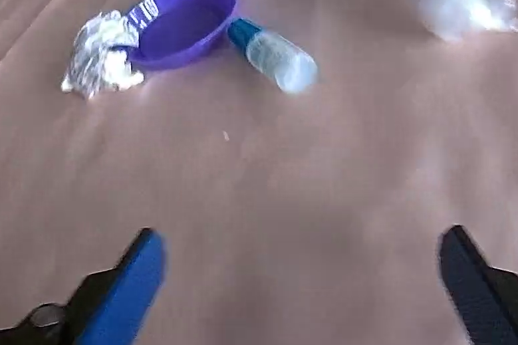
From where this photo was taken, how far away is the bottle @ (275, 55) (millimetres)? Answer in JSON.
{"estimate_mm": 178}
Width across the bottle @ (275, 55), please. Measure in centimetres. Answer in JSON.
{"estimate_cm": 1.9}
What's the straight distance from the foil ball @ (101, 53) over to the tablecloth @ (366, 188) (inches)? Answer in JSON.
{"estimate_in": 5.6}
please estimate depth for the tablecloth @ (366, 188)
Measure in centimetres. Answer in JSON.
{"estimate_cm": 14.6}
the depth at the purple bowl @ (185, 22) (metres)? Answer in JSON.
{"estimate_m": 0.232}
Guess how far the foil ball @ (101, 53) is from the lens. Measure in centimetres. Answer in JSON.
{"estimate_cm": 18.5}
